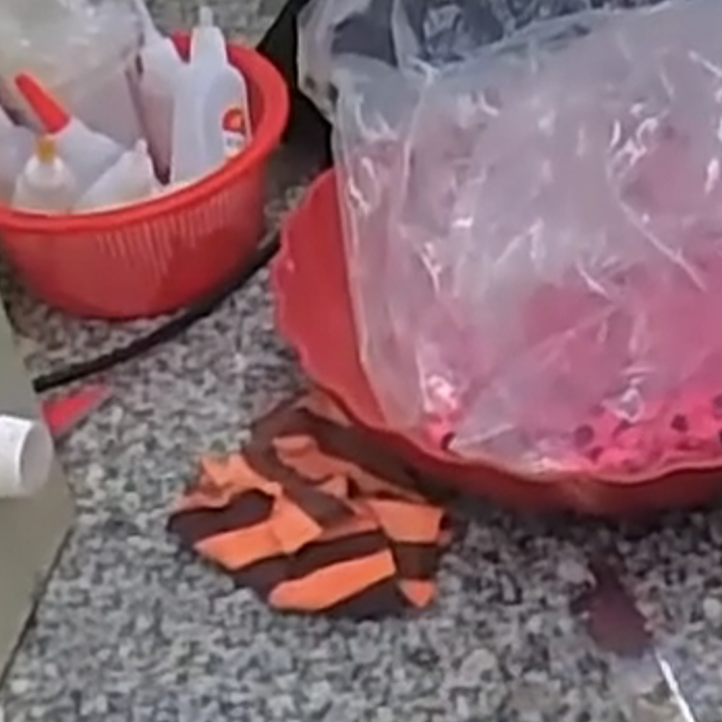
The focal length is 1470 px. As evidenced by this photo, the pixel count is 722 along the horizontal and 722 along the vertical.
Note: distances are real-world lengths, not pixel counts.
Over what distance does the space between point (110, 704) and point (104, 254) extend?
207 millimetres

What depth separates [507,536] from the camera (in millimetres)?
533

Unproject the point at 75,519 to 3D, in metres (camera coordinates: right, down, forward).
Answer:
(-0.107, 0.059, 0.568)

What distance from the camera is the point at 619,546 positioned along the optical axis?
523mm

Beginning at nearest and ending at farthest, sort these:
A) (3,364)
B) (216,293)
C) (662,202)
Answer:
(3,364) < (662,202) < (216,293)

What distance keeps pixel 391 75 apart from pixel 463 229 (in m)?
0.129

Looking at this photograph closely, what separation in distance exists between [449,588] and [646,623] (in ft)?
0.226

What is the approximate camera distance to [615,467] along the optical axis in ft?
1.685

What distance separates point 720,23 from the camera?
22.09 inches

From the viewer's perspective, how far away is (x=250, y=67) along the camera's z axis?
0.671 meters

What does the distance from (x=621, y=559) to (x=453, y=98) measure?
9.35 inches

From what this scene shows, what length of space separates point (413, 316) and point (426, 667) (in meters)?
0.145

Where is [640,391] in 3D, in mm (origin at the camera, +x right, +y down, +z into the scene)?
(96, 10, 502)

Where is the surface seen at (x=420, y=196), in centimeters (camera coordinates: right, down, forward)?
(2.5, -7.0, 62.2)

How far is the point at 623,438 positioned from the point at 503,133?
0.500 feet

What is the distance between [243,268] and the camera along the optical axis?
674mm

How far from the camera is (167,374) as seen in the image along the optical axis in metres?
0.627

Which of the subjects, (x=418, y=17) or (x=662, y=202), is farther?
(x=418, y=17)

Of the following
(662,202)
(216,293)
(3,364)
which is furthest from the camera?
(216,293)

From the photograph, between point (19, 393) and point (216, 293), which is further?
point (216, 293)

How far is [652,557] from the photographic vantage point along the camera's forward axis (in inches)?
20.42

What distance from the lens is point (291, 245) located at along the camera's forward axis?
0.606 meters

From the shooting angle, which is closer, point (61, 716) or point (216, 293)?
point (61, 716)
